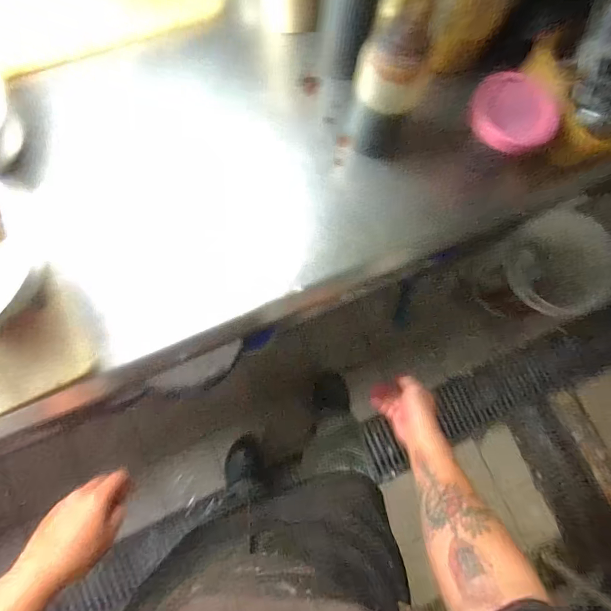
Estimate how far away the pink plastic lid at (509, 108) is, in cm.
42.4
